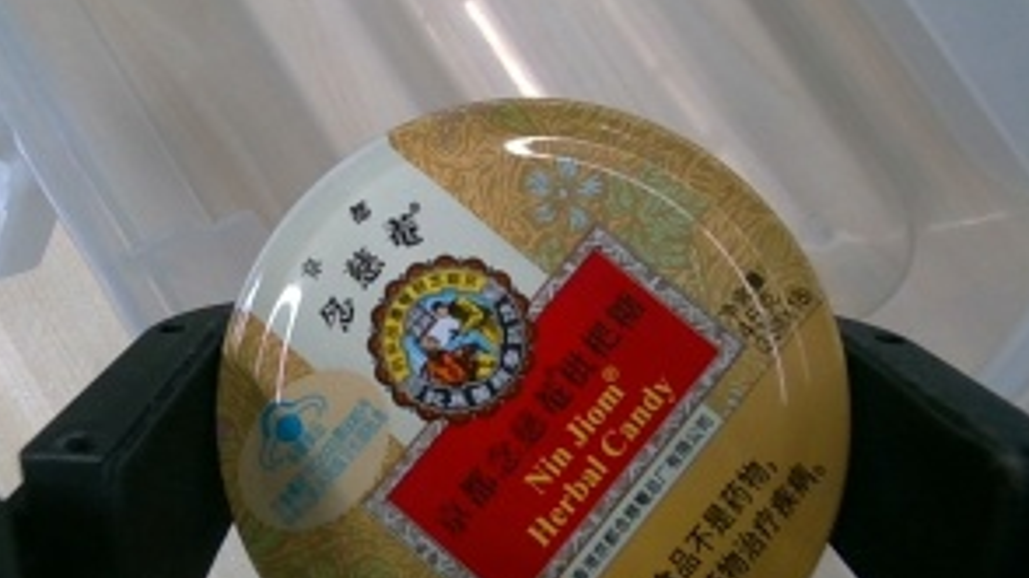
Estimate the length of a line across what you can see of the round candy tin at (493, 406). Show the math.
Actual size: about 5.9 cm
Edges: (222, 406), (845, 406)
Apparent size = 845 - 222 = 623 px
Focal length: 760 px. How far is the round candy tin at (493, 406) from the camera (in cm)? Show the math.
Depth = focal length * actual size / apparent size = 760 * 5.9 / 623 = 7.2 cm
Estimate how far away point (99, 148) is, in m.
0.217
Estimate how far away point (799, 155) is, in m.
0.226
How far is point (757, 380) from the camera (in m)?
0.072
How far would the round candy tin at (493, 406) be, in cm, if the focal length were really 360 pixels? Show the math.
Depth = focal length * actual size / apparent size = 360 * 5.9 / 623 = 3.4 cm
